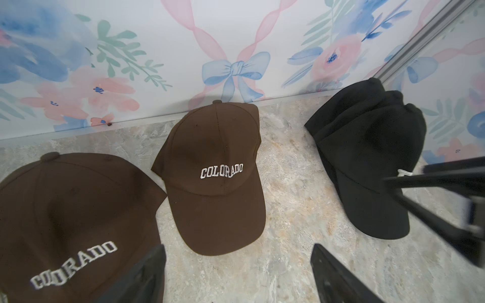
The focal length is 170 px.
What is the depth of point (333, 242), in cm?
31.2
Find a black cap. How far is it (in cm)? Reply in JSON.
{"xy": [369, 141], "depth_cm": 33.2}
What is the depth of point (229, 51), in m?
0.303
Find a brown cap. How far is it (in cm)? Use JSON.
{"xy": [204, 164], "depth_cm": 26.2}
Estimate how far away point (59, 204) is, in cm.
16.9
